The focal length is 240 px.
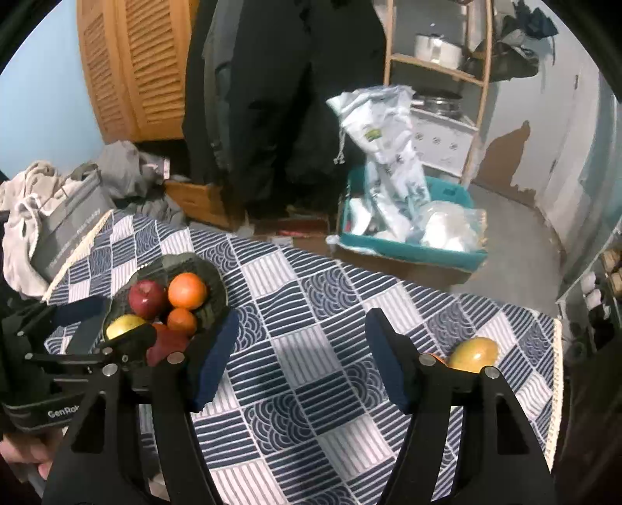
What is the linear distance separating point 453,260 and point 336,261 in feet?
0.917

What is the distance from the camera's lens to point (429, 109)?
57.3 cm

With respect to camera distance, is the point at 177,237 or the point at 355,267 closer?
the point at 355,267

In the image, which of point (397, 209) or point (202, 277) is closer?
point (202, 277)

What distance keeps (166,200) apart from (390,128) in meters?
0.904

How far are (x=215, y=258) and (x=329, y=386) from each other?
28.8cm

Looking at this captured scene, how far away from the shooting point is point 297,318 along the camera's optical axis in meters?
0.331

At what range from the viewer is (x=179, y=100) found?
572mm

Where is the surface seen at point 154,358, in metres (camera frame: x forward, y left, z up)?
(0.235, 0.180, -0.133)

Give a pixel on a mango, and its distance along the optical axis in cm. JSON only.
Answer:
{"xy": [472, 354], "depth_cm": 23.6}

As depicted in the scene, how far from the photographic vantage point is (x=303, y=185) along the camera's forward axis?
68.0cm

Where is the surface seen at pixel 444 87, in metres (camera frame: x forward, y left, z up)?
(0.614, -0.534, 0.606)

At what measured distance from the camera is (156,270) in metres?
0.384

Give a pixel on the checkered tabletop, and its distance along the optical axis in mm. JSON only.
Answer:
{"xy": [311, 350], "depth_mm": 309}

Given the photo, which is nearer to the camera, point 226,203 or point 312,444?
point 312,444

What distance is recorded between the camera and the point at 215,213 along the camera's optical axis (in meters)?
0.900

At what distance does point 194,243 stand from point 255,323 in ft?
0.716

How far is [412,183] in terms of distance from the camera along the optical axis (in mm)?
531

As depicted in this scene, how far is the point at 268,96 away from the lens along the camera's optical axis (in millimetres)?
418
